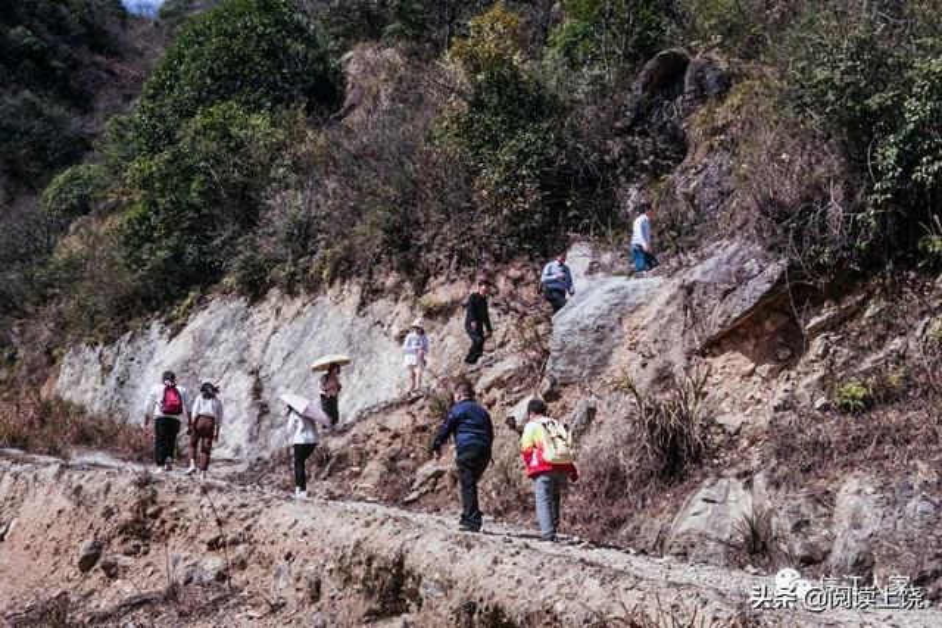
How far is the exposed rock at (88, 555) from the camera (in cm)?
1107.8
